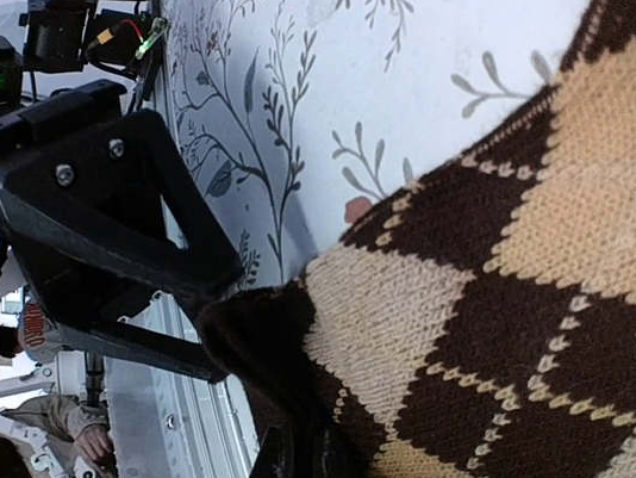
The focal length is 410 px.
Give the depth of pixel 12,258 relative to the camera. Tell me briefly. 12.9 cm or so.
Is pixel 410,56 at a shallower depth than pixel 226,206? yes
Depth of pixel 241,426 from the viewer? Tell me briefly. About 14.7 cm from the camera.
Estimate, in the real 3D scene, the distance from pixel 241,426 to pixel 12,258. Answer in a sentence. It's about 11.4 cm.
